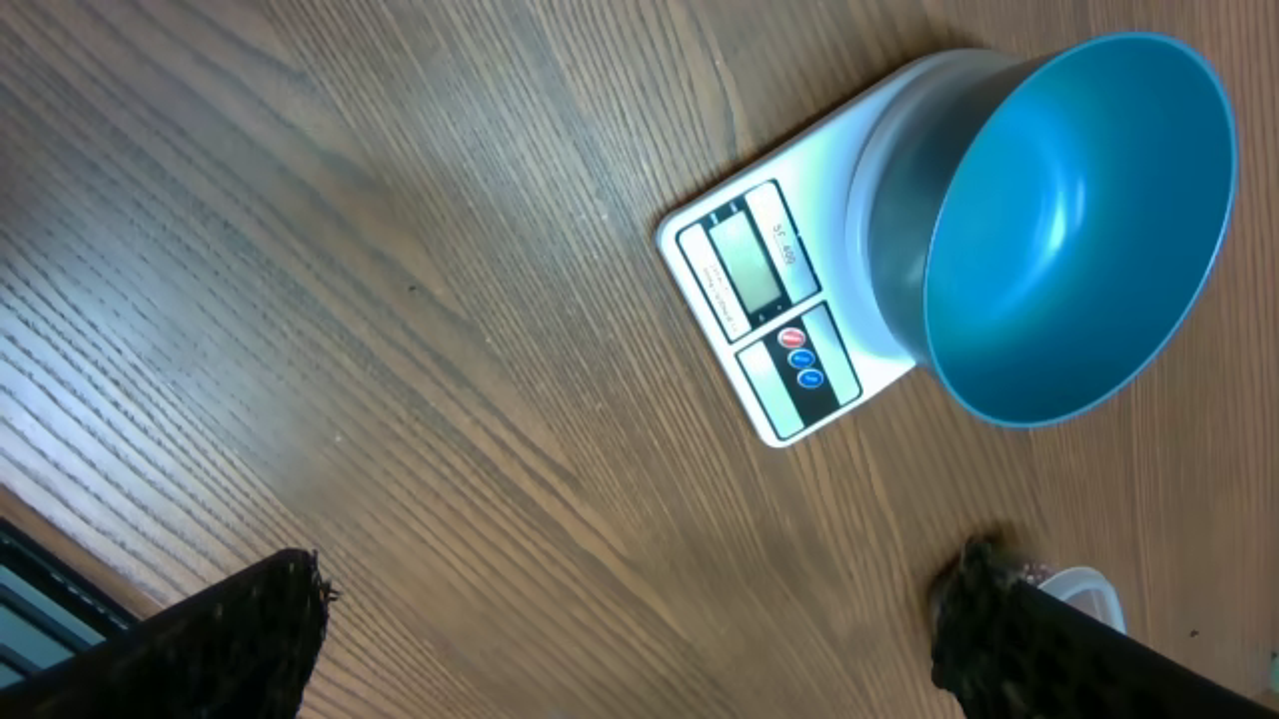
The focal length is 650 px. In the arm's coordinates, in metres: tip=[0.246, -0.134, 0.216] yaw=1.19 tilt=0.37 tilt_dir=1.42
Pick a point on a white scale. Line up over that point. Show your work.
White scale: pixel (762, 242)
Where the gripper would land: (460, 262)
Error right in the image ≈ 0.140 m
Error up in the image ≈ 0.004 m
Image right, in the arm's axes = (cos(yaw), sin(yaw)) = (cos(1.19), sin(1.19)) = (0.372, 0.928)
Image up, in the arm's axes = (-sin(yaw), cos(yaw)) = (-0.928, 0.372)
Move = error right × image right + error up × image up = 0.140 × (0.372, 0.928) + 0.004 × (-0.928, 0.372) = (0.048, 0.131) m
Target = tip + move = (0.246, -0.134) + (0.048, 0.131) = (0.294, -0.003) m
Distance to move = √(0.048² + 0.131²) = 0.140 m
Already lined up (within 0.02 m)? 0.140 ≥ 0.02, so no
